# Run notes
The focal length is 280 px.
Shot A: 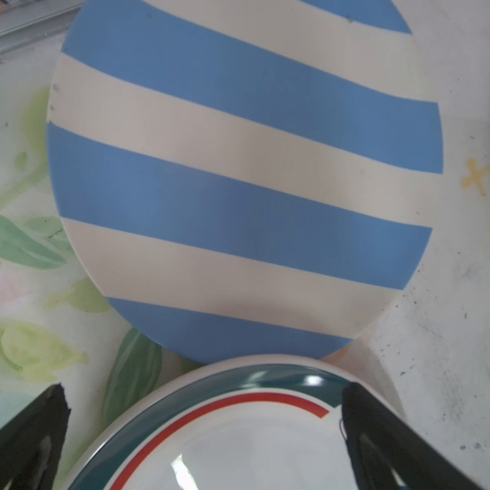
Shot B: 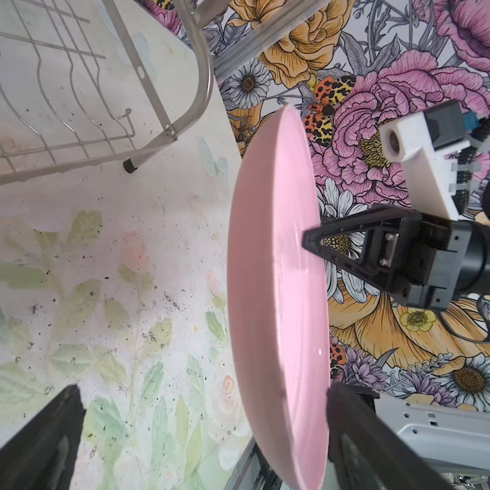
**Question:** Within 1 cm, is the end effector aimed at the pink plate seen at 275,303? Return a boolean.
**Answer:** False

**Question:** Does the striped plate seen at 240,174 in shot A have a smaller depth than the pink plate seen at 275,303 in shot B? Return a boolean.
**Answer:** False

